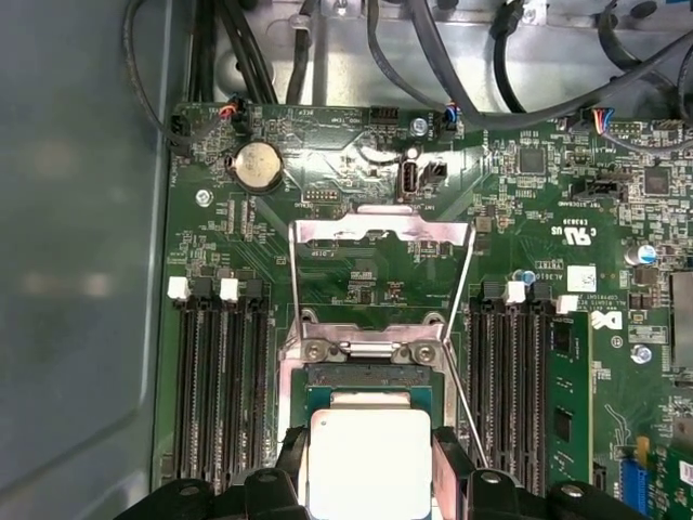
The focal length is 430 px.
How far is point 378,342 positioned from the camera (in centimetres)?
17.3

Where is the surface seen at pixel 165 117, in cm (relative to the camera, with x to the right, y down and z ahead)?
(-7.7, -6.3, 18.5)

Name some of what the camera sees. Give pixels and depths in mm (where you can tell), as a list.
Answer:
- load plate (386, 231)
- socket (369, 380): 156 mm
- cpu (369, 454): 145 mm
- board (270, 270): 187 mm

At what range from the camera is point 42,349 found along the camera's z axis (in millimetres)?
113

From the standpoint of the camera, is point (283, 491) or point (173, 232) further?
point (173, 232)

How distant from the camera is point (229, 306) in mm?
175

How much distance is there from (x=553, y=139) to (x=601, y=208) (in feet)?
0.125

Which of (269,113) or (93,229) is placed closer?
(93,229)

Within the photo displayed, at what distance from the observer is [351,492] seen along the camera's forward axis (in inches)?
5.66

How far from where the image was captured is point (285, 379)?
7.15 inches

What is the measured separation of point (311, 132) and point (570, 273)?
0.132 metres

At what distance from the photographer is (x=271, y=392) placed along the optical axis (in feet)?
0.597

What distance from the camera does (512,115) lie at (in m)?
0.187

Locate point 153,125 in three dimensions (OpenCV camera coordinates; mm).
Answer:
(-80, -58, 178)

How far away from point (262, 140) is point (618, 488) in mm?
216

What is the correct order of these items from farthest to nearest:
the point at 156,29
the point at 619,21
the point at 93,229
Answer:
1. the point at 619,21
2. the point at 156,29
3. the point at 93,229

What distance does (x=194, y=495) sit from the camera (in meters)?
0.098

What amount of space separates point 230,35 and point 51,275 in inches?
5.76
